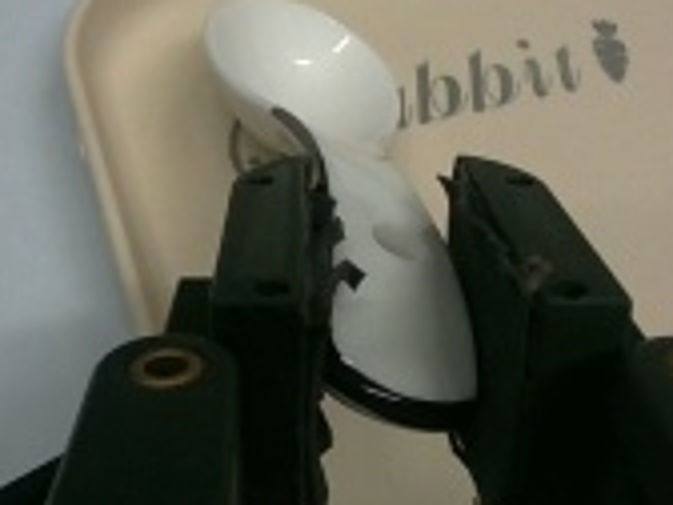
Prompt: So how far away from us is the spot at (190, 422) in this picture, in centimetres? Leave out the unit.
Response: 6.6

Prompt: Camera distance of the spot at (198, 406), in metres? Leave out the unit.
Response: 0.068

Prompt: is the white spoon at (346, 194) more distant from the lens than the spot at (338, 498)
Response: no

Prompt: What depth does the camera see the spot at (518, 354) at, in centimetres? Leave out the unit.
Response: 8.1

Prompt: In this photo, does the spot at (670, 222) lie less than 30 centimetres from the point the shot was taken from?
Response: yes

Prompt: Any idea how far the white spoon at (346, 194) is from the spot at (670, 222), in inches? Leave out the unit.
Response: 3.8

